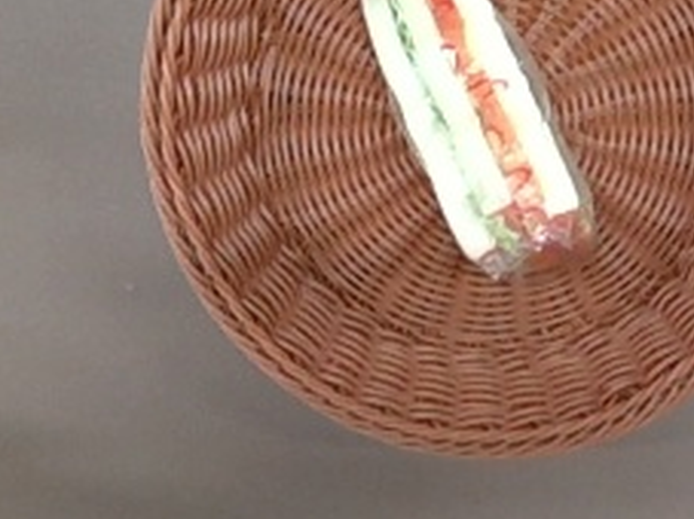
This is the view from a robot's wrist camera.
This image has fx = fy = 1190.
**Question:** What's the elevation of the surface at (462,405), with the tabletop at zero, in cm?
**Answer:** around 4.3 cm

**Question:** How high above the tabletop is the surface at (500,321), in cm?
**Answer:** around 1.5 cm

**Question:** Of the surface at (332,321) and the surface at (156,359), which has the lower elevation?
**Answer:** the surface at (156,359)

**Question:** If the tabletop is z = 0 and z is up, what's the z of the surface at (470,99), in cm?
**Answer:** around 9.5 cm

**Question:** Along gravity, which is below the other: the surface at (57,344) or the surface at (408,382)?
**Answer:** the surface at (57,344)

